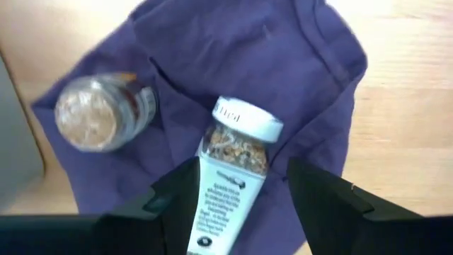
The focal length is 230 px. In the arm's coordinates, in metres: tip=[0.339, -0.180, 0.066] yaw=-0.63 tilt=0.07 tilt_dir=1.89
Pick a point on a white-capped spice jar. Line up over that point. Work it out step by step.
White-capped spice jar: pixel (233, 166)
Spot straight below the gripper: (247, 146)
Offset right in the picture ~ -0.007 m
Offset up in the picture ~ -0.011 m
Picture right, in the arm's axes = (cos(yaw), sin(yaw)) = (cos(-0.63), sin(-0.63)) = (0.808, -0.589)
Picture up, in the arm's axes = (-sin(yaw), cos(yaw)) = (0.589, 0.808)
Move = offset right * picture right + offset up * picture up = -0.007 * (0.808, -0.589) + (-0.011) * (0.589, 0.808) = (-0.012, -0.005) m
Target = tip + move = (0.339, -0.180) + (-0.012, -0.005) = (0.327, -0.185) m
Length of the move = sqrt((-0.012)**2 + (-0.005)**2) = 0.013 m
Lined up before moving (within 0.02 m)? 0.013 < 0.02, so yes
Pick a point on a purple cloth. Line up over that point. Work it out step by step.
Purple cloth: pixel (283, 64)
Spot straight below the gripper: (247, 146)
Offset right in the picture ~ 0.024 m
Offset up in the picture ~ 0.043 m
Picture right, in the arm's axes = (cos(yaw), sin(yaw)) = (cos(-0.63), sin(-0.63)) = (0.808, -0.589)
Picture up, in the arm's axes = (-sin(yaw), cos(yaw)) = (0.589, 0.808)
Move = offset right * picture right + offset up * picture up = 0.024 * (0.808, -0.589) + 0.043 * (0.589, 0.808) = (0.045, 0.021) m
Target = tip + move = (0.339, -0.180) + (0.045, 0.021) = (0.384, -0.159) m
Length of the move = sqrt(0.045**2 + 0.021**2) = 0.050 m
Lined up before moving (within 0.02 m)? 0.050 >= 0.02, so no
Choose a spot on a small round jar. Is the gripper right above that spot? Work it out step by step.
Small round jar: pixel (98, 113)
Spot straight below the gripper: (247, 146)
Offset right in the picture ~ -0.074 m
Offset up in the picture ~ 0.023 m
Picture right, in the arm's axes = (cos(yaw), sin(yaw)) = (cos(-0.63), sin(-0.63)) = (0.808, -0.589)
Picture up, in the arm's axes = (-sin(yaw), cos(yaw)) = (0.589, 0.808)
Move = offset right * picture right + offset up * picture up = -0.074 * (0.808, -0.589) + 0.023 * (0.589, 0.808) = (-0.046, 0.062) m
Target = tip + move = (0.339, -0.180) + (-0.046, 0.062) = (0.293, -0.118) m
Length of the move = sqrt((-0.046)**2 + 0.062**2) = 0.077 m
Lined up (within 0.02 m)? 0.077 >= 0.02, so no
